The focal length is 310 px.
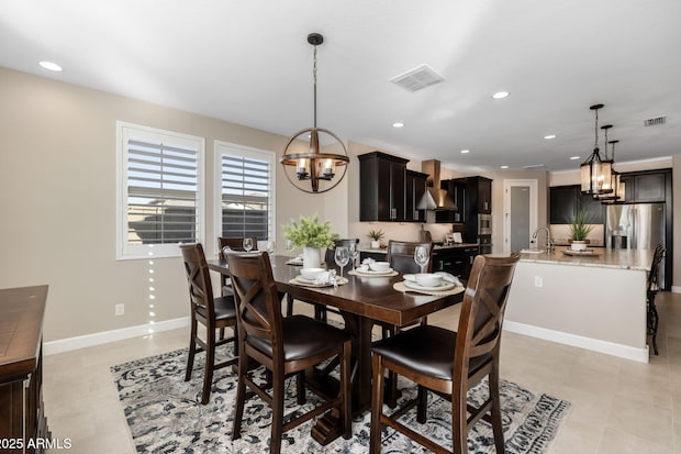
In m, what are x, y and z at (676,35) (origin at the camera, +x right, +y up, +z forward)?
(2.38, 1.36, 2.21)

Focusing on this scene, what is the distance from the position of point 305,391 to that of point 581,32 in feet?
10.6

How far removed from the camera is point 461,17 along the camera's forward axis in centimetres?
206

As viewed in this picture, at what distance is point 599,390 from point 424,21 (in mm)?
2965

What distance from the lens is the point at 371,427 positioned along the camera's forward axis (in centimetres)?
161

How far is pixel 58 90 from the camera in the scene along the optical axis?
307 cm

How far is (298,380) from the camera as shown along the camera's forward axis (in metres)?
2.12

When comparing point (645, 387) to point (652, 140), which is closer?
point (645, 387)

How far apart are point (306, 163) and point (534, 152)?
16.5 feet

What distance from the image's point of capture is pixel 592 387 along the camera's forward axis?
7.80 feet

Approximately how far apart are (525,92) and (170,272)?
173 inches

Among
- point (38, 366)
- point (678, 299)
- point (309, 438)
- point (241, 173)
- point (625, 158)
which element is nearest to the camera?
point (38, 366)

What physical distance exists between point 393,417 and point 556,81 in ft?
10.6

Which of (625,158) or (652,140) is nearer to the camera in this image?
(652,140)

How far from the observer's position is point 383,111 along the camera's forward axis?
377 centimetres

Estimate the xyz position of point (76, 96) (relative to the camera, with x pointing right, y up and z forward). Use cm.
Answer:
(-262, 130, 316)

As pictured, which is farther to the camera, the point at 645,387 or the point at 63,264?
the point at 63,264

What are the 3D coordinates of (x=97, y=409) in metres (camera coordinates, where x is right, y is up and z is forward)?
(-1.63, -1.22, 2.11)

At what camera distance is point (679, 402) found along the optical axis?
2142 millimetres

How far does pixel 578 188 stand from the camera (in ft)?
23.2

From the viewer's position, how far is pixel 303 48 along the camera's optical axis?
97.2 inches

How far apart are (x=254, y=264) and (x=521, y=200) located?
769 centimetres

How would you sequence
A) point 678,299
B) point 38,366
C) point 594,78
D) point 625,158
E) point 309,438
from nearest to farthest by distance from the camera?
point 38,366, point 309,438, point 594,78, point 678,299, point 625,158
